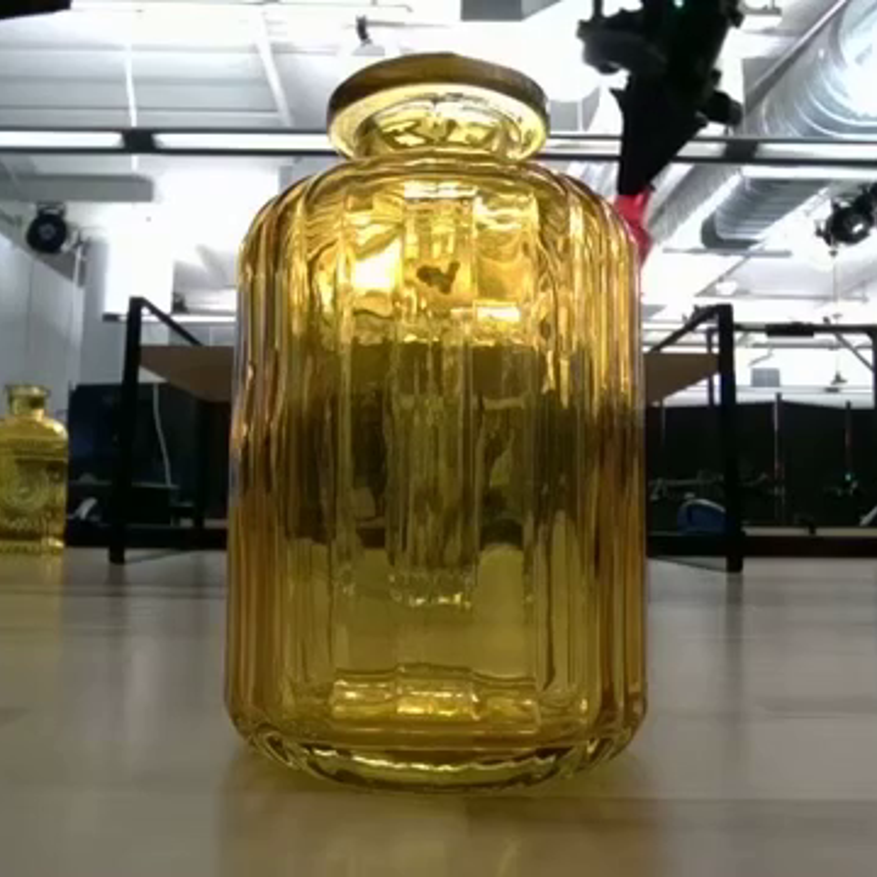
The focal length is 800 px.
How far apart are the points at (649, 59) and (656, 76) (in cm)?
1.6
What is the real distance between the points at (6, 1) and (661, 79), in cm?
43.9
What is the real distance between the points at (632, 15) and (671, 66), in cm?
8.8
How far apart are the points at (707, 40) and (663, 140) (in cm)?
7.3
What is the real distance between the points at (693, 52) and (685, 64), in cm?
1.0
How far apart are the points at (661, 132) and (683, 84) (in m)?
0.036
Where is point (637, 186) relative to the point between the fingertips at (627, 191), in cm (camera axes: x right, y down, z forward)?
0.6, -0.2, -0.7
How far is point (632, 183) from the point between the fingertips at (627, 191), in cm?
1.0
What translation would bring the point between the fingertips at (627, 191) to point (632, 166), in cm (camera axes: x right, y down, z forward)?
0.0, -1.5, -1.4
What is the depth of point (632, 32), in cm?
54.6
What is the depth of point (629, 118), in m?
0.626
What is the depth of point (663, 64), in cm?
55.3
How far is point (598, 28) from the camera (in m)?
0.562
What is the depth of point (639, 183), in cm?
64.4
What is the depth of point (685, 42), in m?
0.588
